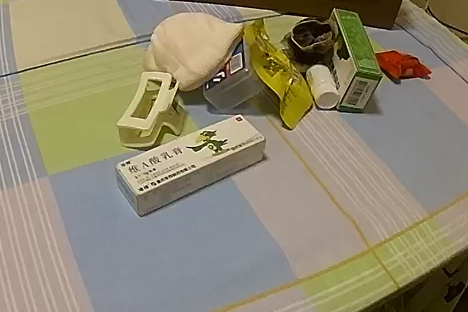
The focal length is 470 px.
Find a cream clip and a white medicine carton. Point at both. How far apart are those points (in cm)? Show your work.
Cream clip: at (148, 109), depth ≈ 43.4 cm
White medicine carton: at (191, 164), depth ≈ 38.0 cm
Gap across the image ≈ 7.2 cm
Depth gap = 43.4 - 38.0 = 5.4 cm
Total distance = √(gap across the image² + depth gap²) = √(7.2² + 5.4²) = 9.0 cm
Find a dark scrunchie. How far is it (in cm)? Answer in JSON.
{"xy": [312, 36], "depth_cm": 47.1}
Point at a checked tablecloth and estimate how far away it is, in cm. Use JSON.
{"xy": [165, 261], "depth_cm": 35.2}
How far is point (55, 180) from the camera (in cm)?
39.2
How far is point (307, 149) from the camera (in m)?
0.44
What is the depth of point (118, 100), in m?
0.47
